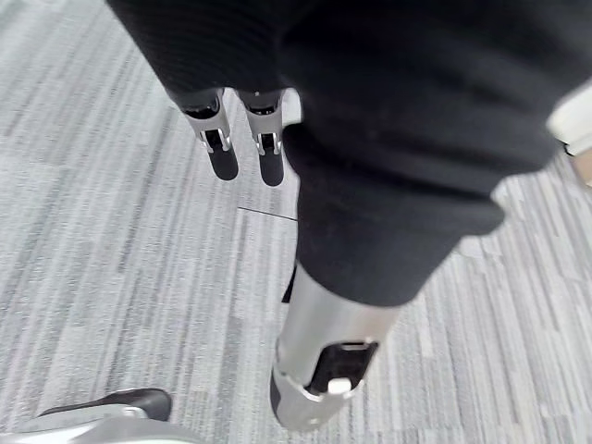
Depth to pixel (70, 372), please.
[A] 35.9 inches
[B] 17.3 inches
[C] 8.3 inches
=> [B] 17.3 inches
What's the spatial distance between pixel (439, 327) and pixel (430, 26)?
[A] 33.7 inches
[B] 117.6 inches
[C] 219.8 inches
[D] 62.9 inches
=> [A] 33.7 inches
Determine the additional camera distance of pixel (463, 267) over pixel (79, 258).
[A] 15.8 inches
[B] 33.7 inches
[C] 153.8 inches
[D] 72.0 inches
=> [A] 15.8 inches
